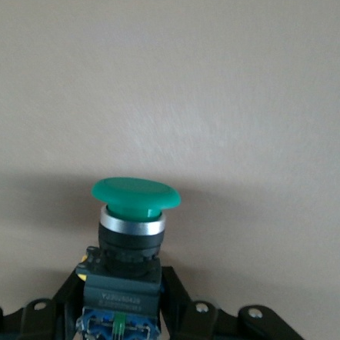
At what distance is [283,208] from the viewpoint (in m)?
0.174

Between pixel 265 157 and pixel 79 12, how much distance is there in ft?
0.443

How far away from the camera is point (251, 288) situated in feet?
0.572

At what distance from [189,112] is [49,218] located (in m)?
0.102

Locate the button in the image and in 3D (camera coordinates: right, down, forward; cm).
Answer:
(135, 211), at (-1.5, 1.8, 12.7)

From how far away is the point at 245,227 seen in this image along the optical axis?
0.570 feet

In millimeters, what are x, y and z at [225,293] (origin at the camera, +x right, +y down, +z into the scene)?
(32, 72, 174)

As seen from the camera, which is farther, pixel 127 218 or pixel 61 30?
pixel 61 30

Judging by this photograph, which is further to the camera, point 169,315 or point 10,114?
point 10,114

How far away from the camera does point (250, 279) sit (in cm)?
17.4

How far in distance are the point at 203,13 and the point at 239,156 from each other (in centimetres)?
8.3

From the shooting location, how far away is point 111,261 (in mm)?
128

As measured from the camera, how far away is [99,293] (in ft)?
0.403

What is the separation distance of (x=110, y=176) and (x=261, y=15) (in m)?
0.125

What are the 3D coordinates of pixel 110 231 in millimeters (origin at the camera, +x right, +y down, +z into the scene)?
(-26, 26, 127)

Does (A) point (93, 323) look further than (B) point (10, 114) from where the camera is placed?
No

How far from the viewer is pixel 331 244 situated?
0.578ft

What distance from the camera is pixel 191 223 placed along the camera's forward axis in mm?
172
